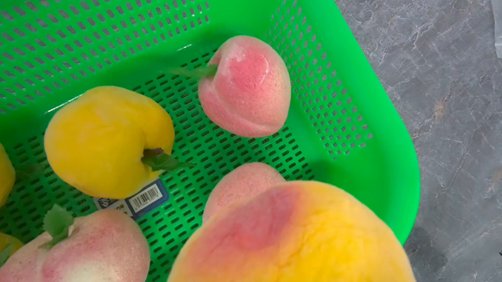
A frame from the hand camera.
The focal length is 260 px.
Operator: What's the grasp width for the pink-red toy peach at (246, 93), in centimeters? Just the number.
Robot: 5.9
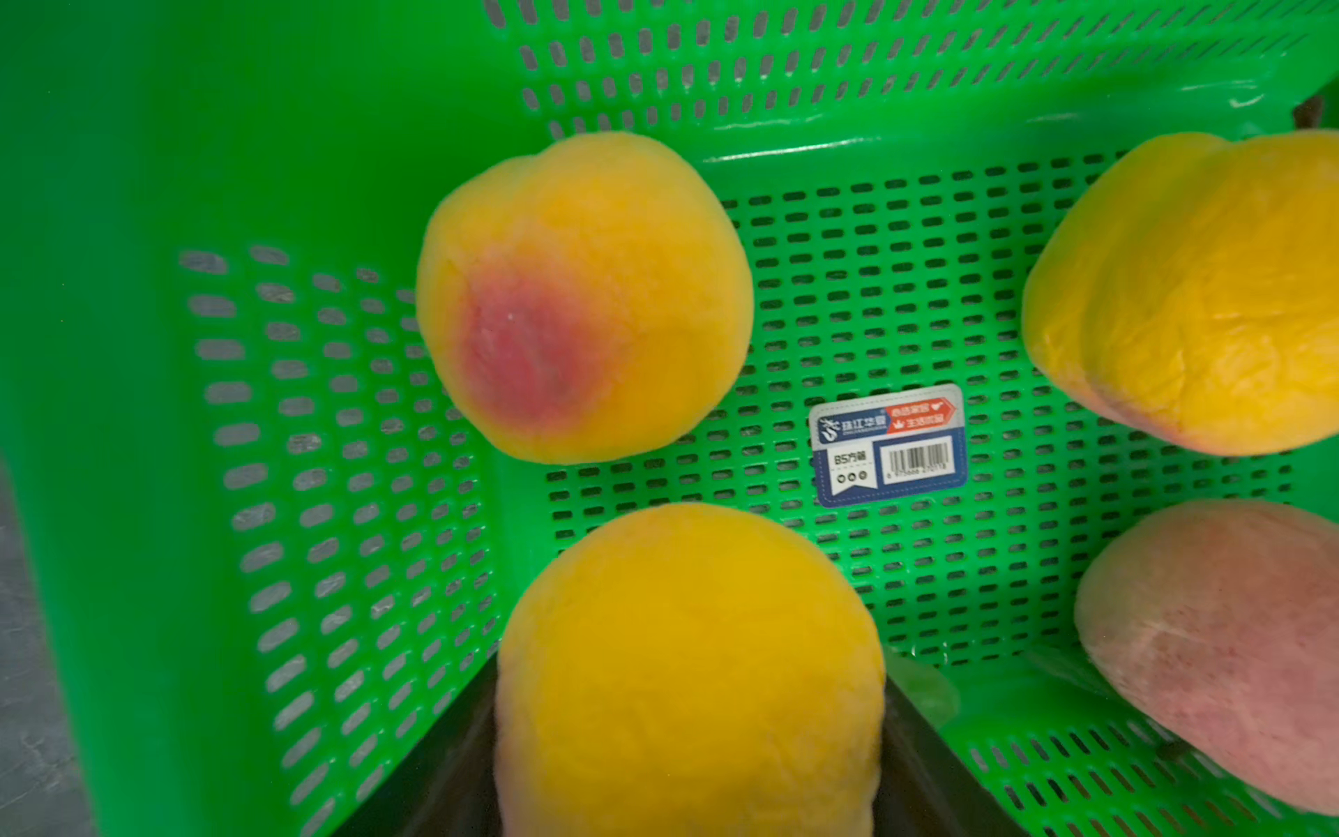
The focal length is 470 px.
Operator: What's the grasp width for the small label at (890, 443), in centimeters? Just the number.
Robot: 3.5
